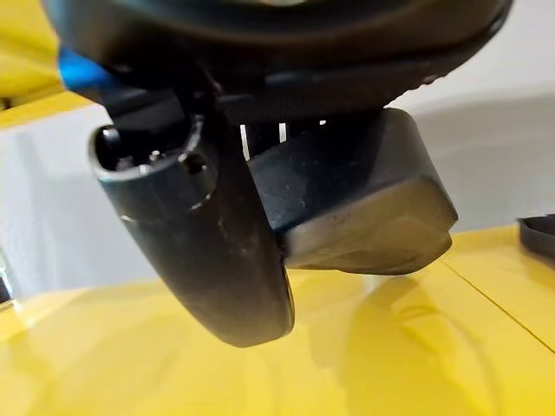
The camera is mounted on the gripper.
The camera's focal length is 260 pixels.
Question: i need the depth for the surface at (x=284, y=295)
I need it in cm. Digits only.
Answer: 8.9

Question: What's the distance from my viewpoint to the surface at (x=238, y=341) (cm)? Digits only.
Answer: 9.5

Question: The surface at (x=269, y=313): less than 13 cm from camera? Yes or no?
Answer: yes

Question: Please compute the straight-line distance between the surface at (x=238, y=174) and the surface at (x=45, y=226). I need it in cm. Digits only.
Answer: 94.0

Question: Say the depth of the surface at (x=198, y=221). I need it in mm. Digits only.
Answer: 61

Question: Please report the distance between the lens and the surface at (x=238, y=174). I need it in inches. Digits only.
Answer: 2.6

